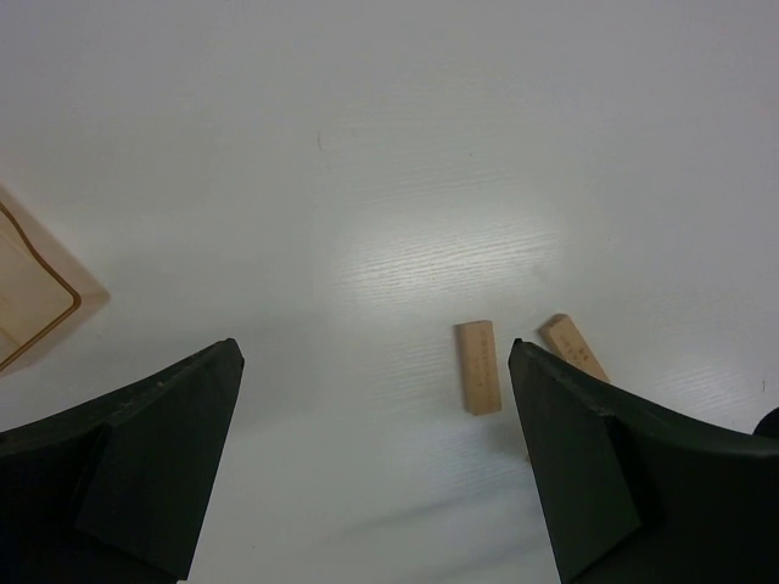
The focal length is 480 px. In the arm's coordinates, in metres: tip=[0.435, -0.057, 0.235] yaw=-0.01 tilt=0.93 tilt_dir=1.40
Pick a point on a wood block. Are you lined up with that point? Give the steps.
Wood block: at (475, 335)
Spot straight below the gripper: (321, 329)
Gap right in the picture ≈ 0.122 m
Gap up in the picture ≈ -0.006 m
Picture right, in the arm's axes = (cos(yaw), sin(yaw)) = (cos(-0.01), sin(-0.01)) = (1.000, -0.010)
Picture up, in the arm's axes = (-sin(yaw), cos(yaw)) = (0.010, 1.000)
Move = gap right × picture right + gap up × picture up = 0.122 × (1.000, -0.010) + (-0.006) × (0.010, 1.000) = (0.122, -0.007) m
Goal = tip + move = (0.435, -0.057) + (0.122, -0.007) = (0.557, -0.064) m
Distance to move = √(0.122² + (-0.007)²) = 0.122 m
Lined up (within 0.02 m)? 0.122 ≥ 0.02, so no
